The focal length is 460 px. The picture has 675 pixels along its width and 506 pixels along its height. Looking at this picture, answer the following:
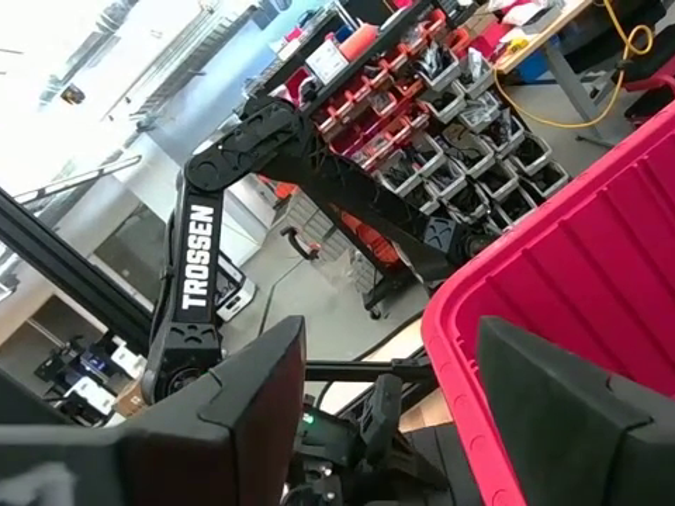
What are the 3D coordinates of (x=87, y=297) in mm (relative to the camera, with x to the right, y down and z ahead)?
(-293, 52, 536)

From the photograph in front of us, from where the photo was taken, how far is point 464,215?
2.125m

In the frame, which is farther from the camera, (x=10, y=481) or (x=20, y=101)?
(x=20, y=101)

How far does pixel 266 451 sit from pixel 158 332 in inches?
13.85

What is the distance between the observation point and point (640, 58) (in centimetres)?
195.5

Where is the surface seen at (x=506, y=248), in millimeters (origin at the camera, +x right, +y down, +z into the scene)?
(123, -4, 326)

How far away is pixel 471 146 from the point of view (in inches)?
81.13

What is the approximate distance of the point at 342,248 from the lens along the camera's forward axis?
285.3cm

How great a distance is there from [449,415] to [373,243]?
2124mm

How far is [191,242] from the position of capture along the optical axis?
1.326 ft

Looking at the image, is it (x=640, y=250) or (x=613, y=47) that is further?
(x=613, y=47)

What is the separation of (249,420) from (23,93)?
4518 millimetres

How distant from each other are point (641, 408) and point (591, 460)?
0.010 m

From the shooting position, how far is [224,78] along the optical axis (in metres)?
4.785

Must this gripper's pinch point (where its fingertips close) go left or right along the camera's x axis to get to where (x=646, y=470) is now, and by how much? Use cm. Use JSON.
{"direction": "right", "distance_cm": 2.4}

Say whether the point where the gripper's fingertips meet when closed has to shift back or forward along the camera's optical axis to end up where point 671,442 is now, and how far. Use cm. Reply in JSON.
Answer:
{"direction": "back", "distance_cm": 5.8}

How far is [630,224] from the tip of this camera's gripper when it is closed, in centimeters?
28.5

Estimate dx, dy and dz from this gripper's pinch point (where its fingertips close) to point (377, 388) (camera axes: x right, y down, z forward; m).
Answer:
(0.023, 0.101, 0.291)

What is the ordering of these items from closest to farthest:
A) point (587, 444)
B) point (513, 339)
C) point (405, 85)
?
point (587, 444), point (513, 339), point (405, 85)

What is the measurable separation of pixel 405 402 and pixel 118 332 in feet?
1.227

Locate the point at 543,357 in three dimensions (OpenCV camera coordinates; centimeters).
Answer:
(3.7, 1.9, 7.9)

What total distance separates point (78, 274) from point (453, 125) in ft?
5.948

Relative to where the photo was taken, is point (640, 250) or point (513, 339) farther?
point (640, 250)

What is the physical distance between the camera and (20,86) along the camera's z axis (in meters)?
3.569

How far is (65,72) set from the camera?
358.7 centimetres

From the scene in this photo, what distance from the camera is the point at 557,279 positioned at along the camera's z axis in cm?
32.6

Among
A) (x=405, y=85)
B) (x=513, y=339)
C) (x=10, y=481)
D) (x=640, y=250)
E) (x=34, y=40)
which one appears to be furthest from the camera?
(x=34, y=40)
